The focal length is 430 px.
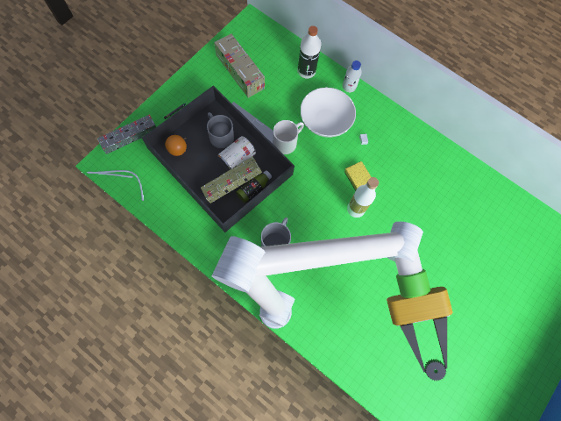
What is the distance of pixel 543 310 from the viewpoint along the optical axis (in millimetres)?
1321

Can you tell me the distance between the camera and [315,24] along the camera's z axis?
149.9cm

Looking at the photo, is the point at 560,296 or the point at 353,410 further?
the point at 353,410

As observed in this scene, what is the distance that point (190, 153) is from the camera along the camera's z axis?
143.7 centimetres

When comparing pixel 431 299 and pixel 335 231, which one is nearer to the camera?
pixel 431 299

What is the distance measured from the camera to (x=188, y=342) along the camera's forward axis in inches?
78.12

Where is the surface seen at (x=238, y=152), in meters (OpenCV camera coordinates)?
(-0.134, -0.187, 1.367)

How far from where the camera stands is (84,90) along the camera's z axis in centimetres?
238.8

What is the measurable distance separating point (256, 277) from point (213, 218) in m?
0.581

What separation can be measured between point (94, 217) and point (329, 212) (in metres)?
1.341

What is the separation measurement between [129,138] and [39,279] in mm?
1076

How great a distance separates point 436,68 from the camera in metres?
1.298

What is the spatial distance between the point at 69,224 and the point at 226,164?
1.203 meters

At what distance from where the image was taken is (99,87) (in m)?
2.400

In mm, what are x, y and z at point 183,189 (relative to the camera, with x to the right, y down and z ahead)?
(-319, -71, 1399)

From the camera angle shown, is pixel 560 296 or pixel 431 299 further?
pixel 560 296

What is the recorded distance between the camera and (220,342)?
6.530 ft
